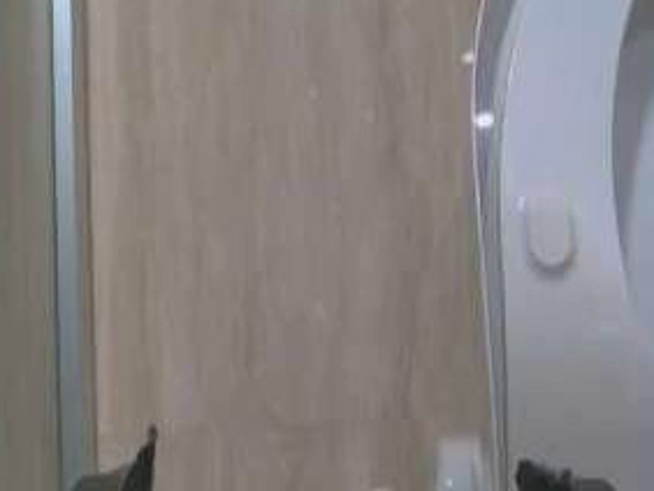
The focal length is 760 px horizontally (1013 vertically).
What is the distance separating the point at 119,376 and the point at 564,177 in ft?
1.809

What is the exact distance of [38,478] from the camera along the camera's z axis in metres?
0.763

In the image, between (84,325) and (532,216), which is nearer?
(532,216)

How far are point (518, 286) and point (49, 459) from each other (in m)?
0.521

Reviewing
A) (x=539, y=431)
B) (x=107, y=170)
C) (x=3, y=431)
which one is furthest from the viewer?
(x=107, y=170)

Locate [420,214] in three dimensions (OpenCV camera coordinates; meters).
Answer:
(0.107, -0.026, 0.882)

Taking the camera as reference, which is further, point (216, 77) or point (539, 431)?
point (216, 77)

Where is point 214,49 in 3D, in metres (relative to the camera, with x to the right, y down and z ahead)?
(-0.138, -0.177, 0.909)

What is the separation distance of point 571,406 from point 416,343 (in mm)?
385

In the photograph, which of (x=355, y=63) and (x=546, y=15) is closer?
(x=546, y=15)

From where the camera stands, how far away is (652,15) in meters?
0.591

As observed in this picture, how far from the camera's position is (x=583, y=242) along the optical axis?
512mm

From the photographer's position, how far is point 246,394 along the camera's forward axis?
2.842 ft

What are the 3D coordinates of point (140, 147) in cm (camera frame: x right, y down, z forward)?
(-22.6, -8.8, 89.8)

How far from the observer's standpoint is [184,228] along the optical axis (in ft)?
2.916

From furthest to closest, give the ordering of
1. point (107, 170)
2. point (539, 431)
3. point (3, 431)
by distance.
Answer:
point (107, 170)
point (3, 431)
point (539, 431)

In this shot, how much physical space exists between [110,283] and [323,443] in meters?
0.286

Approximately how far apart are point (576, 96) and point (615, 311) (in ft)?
0.396

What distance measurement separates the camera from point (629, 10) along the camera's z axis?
1.818ft

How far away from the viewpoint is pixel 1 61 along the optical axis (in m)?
0.757

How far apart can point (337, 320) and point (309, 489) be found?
0.482ft

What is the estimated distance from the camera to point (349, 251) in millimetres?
881

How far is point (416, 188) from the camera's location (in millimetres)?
885
